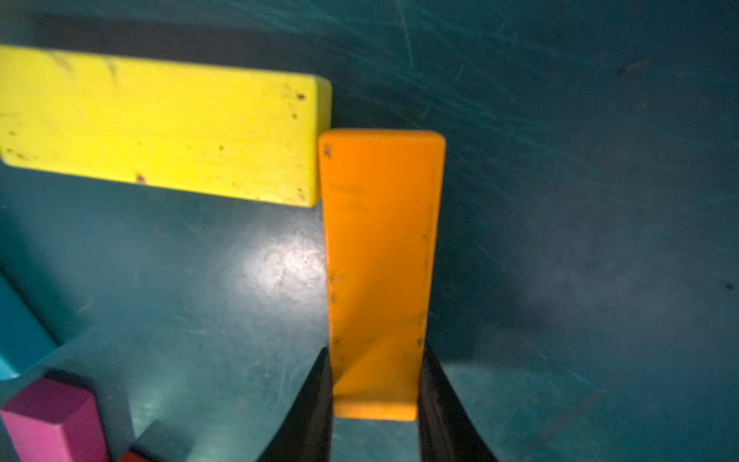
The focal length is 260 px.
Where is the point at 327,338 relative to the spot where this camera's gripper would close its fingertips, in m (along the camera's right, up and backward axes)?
(-0.016, 0.010, -0.003)

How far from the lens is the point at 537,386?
0.095 metres

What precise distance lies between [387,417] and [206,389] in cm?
8.2

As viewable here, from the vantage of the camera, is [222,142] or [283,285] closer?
[222,142]

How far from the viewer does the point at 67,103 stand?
0.215ft

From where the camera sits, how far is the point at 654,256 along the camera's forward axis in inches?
2.99

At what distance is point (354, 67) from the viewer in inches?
2.68

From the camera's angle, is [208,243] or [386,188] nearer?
[386,188]

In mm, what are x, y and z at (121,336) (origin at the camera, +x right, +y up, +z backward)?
(-104, -45, -109)

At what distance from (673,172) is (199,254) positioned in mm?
145

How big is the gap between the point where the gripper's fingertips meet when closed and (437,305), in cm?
3.4

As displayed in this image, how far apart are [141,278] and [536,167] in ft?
0.458

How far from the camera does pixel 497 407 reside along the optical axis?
100mm

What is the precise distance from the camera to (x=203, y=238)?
90 millimetres

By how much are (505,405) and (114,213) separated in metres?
0.157

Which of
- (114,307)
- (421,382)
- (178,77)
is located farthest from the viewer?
(114,307)

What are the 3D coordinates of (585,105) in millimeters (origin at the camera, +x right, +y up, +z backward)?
(55, 28, -66)

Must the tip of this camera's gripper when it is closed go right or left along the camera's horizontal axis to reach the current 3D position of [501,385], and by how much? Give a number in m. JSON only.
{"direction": "right", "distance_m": 0.049}

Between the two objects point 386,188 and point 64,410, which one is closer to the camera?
point 386,188

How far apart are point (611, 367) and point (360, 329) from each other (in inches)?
3.49

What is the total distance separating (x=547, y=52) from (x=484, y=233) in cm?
4.5

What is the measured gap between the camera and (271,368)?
10.6 centimetres

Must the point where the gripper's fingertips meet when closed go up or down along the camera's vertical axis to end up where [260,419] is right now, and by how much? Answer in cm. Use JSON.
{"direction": "down", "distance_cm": 3.2}

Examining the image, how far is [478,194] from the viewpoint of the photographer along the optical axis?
0.248ft

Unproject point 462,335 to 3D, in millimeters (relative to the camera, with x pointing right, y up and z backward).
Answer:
(33, -37, -92)

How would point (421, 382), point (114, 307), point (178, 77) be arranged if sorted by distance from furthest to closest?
point (114, 307) → point (421, 382) → point (178, 77)

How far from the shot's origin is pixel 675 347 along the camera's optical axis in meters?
0.085
